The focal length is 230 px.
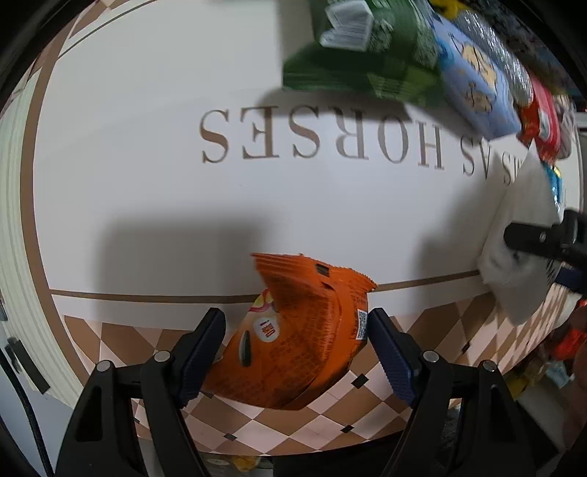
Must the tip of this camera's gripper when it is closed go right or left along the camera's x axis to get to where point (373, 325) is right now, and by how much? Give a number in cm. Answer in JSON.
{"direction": "right", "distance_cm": 3.6}

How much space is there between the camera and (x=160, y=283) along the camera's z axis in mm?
114

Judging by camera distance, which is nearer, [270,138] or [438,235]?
[270,138]

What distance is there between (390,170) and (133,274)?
0.16 meters

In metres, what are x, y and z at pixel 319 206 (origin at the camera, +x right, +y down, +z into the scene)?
(0.012, -0.022, 0.113)

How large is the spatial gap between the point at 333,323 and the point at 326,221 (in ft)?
0.18

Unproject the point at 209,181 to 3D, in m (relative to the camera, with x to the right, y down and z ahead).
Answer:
(-0.043, -0.034, 0.104)

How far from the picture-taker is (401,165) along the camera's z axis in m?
0.11

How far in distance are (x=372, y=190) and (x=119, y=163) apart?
146 millimetres

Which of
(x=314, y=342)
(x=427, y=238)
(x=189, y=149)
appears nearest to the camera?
(x=314, y=342)

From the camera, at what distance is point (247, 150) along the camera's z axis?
0.10m

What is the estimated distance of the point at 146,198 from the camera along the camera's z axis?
10.2 centimetres

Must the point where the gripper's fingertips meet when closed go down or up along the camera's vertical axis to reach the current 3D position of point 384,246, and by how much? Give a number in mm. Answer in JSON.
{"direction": "up", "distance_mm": 36}

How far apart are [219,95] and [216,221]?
0.223 feet

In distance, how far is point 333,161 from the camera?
0.11 meters

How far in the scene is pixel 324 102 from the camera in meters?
0.10

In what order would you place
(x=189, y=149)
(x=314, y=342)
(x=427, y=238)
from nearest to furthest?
(x=314, y=342) → (x=189, y=149) → (x=427, y=238)

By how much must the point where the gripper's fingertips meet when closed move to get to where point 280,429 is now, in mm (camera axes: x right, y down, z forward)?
(-12, 120, 15)

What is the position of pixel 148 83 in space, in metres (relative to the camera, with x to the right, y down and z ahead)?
(-0.085, -0.096, 0.083)

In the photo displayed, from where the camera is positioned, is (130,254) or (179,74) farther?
(130,254)

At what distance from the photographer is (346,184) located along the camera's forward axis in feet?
0.37

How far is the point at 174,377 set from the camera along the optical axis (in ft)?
0.19

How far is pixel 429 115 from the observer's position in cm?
10.4

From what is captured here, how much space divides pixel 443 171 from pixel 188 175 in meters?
0.15

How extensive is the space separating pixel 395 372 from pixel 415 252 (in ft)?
0.26

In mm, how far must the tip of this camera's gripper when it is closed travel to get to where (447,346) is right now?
145

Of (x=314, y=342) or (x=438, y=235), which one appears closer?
(x=314, y=342)
